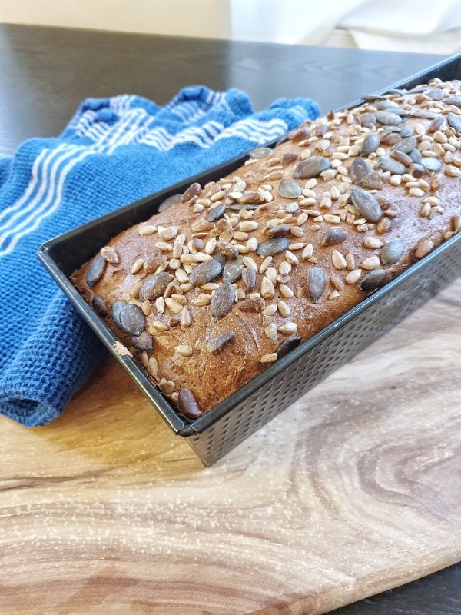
How far back from the lens is the pumpkin seed near 222,301?
(A) 5.4 inches
(B) 11.7 inches

(B) 11.7 inches

how far is it the surface at 166,247 to the pumpkin seed near 222,301
(A) 0.2 inches
(B) 0.9 inches
(C) 1.7 inches
(D) 0.5 inches

(C) 1.7 inches

Quick sanity check: the surface at 402,473 more than 30 inches out from the camera?
(A) No
(B) Yes

(A) No

In this picture, how far from the camera is the surface at 267,257?
(A) 5.9 inches
(B) 12.2 inches

(B) 12.2 inches

What depth would a depth sensor at the camera report for the surface at 166,247?
(A) 12.7 inches
(B) 6.3 inches
(C) 3.2 inches

(A) 12.7 inches

Measure how far the surface at 267,257 and the surface at 402,473 are from each other.
(A) 6.7 inches
(B) 4.3 inches

(B) 4.3 inches

